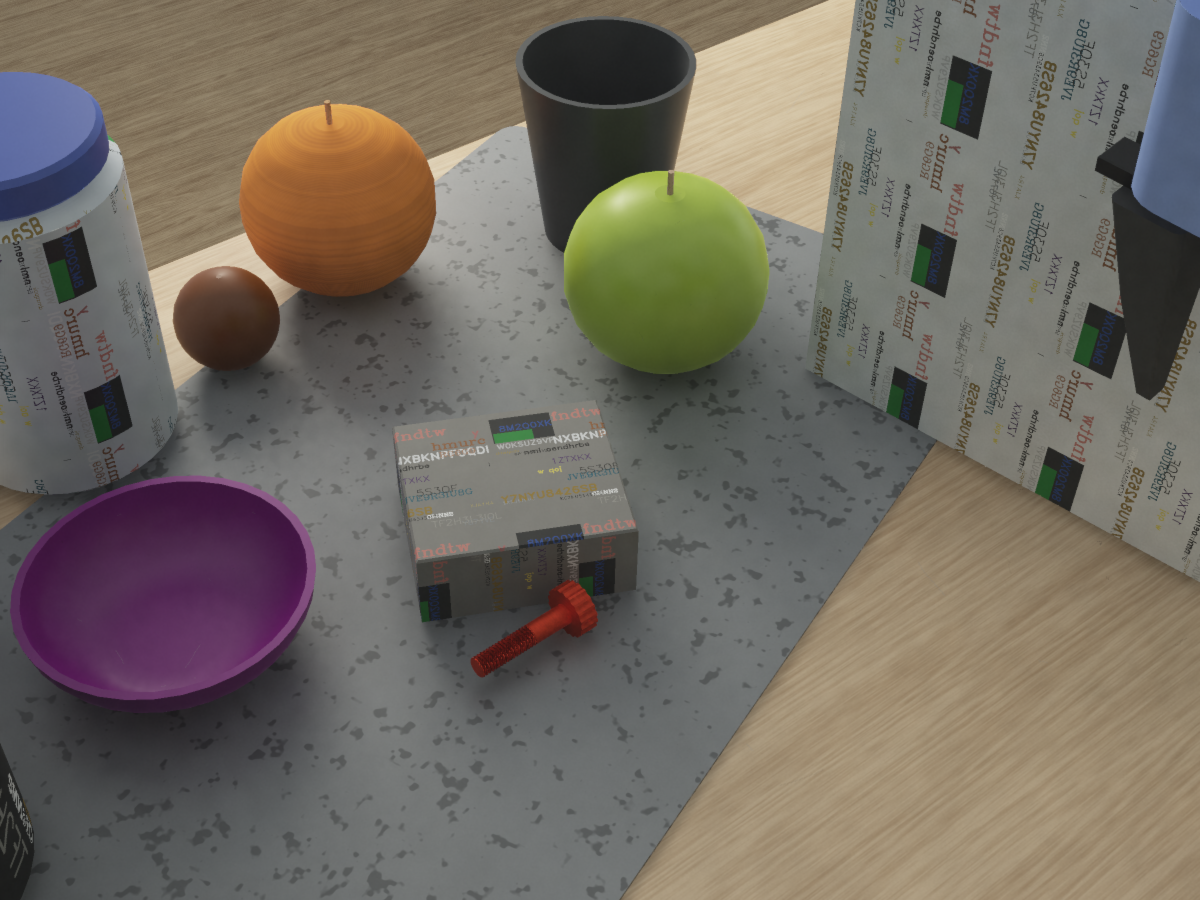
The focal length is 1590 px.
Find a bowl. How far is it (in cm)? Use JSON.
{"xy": [164, 593], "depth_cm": 56.7}
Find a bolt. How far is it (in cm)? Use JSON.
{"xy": [561, 614], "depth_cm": 55.1}
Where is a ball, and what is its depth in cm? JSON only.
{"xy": [226, 318], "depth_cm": 63.1}
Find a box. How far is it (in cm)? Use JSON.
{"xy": [513, 509], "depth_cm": 56.0}
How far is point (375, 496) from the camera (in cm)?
60.9
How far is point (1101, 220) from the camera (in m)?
0.530
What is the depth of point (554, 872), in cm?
49.2
